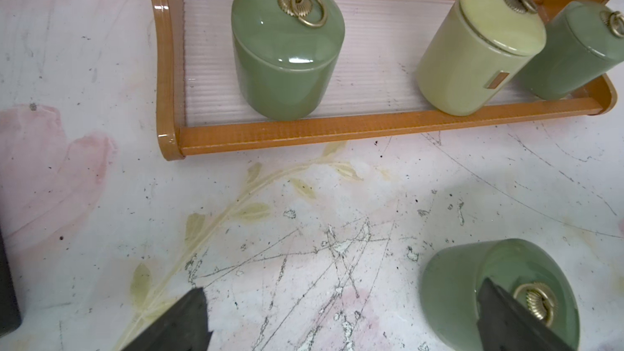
**Based on the image, should the gripper go left or right to approach the sage green canister seen at (288, 24)?
A: left B: right**
A: left

**Horizontally, is the gripper to the left or right of the small tan label seen at (502, 75) in the frame?
A: left B: right**
A: left

**In the camera frame, which vertical direction should the end effector take to avoid the small tan label seen at (502, 75): down or up?
A: down B: up**
A: down

